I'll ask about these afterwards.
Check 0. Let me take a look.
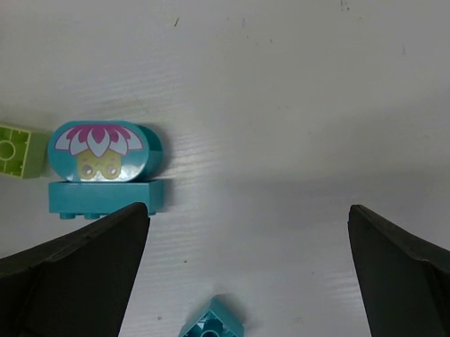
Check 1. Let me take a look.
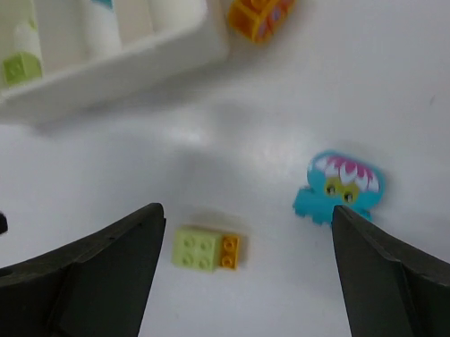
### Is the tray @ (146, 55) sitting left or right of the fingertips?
left

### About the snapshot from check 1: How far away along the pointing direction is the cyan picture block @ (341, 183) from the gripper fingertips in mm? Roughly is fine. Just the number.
93

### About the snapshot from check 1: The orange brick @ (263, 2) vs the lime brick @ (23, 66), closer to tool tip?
orange brick

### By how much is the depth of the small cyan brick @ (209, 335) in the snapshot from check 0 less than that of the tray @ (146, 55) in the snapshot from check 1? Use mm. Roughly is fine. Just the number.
45

